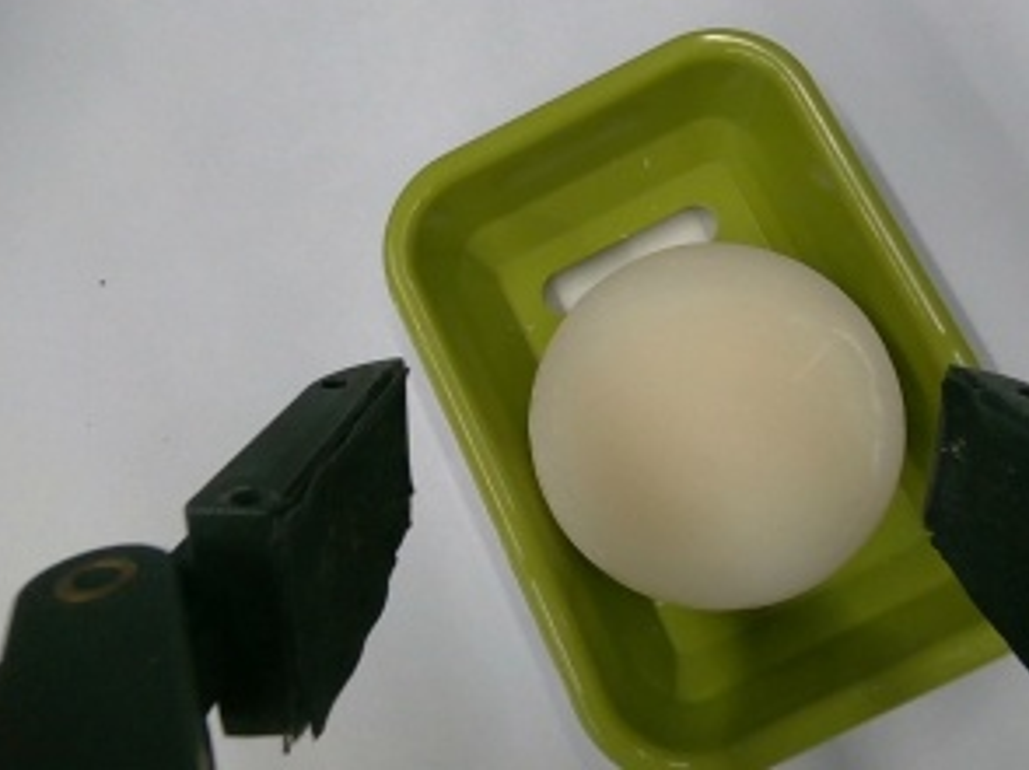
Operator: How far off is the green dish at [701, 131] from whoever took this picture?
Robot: Looks like 169 millimetres.
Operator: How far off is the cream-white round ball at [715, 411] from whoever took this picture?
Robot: Looks like 130 millimetres.
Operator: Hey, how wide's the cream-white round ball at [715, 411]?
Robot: About 64 millimetres, judging by the image.
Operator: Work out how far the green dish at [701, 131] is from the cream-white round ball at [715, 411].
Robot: My estimate is 70 millimetres.
